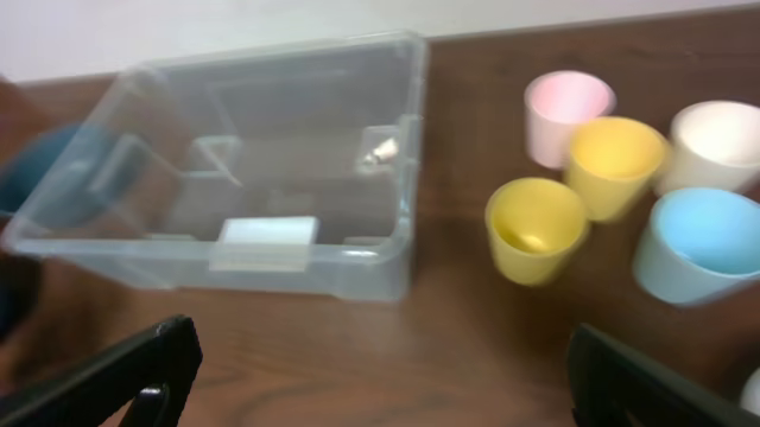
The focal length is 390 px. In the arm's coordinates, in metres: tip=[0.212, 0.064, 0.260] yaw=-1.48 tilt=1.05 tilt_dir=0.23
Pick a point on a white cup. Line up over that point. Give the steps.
White cup: pixel (716, 125)
Spot straight below the gripper: below the picture
Error right in the picture: about 0.265 m
Error up in the picture: about 0.238 m
Picture right, in the arm's axes = (cos(yaw), sin(yaw)) = (cos(-1.48), sin(-1.48)) = (0.091, -0.996)
Picture up, in the arm's axes = (-sin(yaw), cos(yaw)) = (0.996, 0.091)
Move = error right * picture right + error up * picture up = 0.265 * (0.091, -0.996) + 0.238 * (0.996, 0.091) = (0.261, -0.242) m
Target = tip + move = (0.212, 0.064) + (0.261, -0.242) = (0.473, -0.178) m
Length of the move = sqrt(0.261^2 + (-0.242)^2) = 0.356 m
Already lined up (within 0.02 m)? 0.356 >= 0.02, so no
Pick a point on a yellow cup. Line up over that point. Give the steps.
Yellow cup: pixel (537, 224)
Spot straight below the gripper: below the picture
Error right in the picture: about 0.098 m
Error up in the picture: about 0.170 m
Picture right, in the arm's axes = (cos(yaw), sin(yaw)) = (cos(-1.48), sin(-1.48)) = (0.091, -0.996)
Picture up, in the arm's axes = (-sin(yaw), cos(yaw)) = (0.996, 0.091)
Move = error right * picture right + error up * picture up = 0.098 * (0.091, -0.996) + 0.170 * (0.996, 0.091) = (0.178, -0.082) m
Target = tip + move = (0.212, 0.064) + (0.178, -0.082) = (0.390, -0.018) m
Length of the move = sqrt(0.178^2 + (-0.082)^2) = 0.196 m
Already lined up (within 0.02 m)? 0.196 >= 0.02, so no
